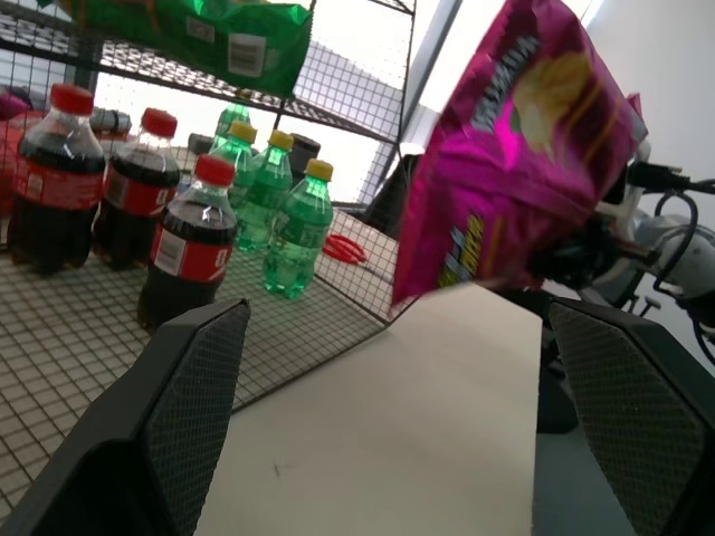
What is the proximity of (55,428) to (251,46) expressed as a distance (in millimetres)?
257

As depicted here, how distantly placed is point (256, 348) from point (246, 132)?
23.6 centimetres

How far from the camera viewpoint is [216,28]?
0.247 meters

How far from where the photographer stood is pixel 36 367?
29.3 centimetres

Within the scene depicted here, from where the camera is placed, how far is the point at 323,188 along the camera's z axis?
1.559ft

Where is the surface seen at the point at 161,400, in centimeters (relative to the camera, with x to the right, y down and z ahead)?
(-2.7, 1.8, 6.2)

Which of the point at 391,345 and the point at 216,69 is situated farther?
the point at 391,345

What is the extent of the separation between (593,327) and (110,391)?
85mm

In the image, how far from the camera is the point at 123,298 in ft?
1.286

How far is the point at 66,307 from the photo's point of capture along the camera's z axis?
0.354 metres

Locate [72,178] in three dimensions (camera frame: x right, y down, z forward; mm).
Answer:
(-222, -74, 339)

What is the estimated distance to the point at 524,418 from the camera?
48.9 cm

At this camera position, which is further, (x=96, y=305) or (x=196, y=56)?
(x=96, y=305)

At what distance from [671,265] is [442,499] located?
0.951 ft

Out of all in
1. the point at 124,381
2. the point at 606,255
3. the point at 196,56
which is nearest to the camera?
the point at 124,381

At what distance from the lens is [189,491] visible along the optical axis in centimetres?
6.9

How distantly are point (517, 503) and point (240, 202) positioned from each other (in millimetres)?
401

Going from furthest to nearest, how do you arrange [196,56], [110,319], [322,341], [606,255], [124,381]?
[322,341]
[110,319]
[606,255]
[196,56]
[124,381]

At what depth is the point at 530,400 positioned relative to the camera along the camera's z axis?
531mm

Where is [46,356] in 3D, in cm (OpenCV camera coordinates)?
(-21.6, 5.9, 30.4)

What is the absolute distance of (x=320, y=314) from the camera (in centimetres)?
51.0

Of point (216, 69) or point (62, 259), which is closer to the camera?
point (216, 69)
